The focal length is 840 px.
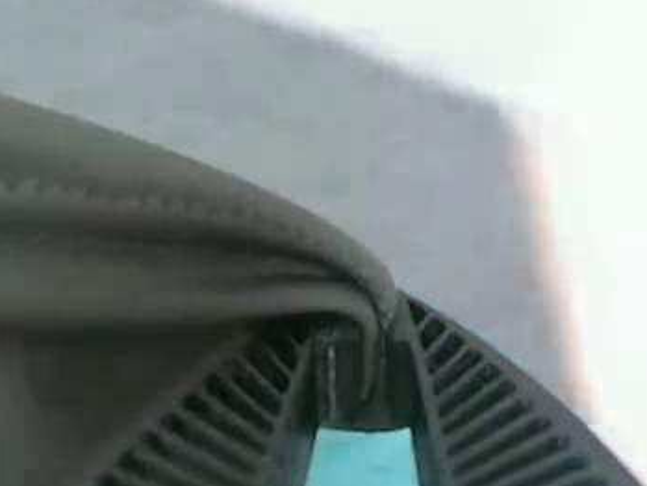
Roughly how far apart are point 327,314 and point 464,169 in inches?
21.83

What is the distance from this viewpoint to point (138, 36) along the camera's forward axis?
0.557m

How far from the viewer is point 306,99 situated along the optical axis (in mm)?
613

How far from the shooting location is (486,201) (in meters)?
0.660

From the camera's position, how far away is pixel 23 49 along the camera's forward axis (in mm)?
505

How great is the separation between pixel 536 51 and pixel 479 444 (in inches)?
22.62

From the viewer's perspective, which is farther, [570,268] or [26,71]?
[570,268]

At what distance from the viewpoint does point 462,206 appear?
2.103 feet

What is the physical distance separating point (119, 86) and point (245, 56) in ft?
0.349

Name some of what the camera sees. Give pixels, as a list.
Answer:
- shirt (58, 219)

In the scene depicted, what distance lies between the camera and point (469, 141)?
0.690 meters

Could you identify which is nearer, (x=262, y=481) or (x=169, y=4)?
(x=262, y=481)

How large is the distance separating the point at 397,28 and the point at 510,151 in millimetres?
147

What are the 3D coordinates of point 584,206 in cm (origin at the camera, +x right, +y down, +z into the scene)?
(19.9, -2.7, 62.7)

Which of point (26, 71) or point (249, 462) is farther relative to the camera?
point (26, 71)

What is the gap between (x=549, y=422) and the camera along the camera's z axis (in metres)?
0.101

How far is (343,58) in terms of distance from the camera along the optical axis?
659mm

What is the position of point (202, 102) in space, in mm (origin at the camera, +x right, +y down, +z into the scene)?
(-79, -92, 556)
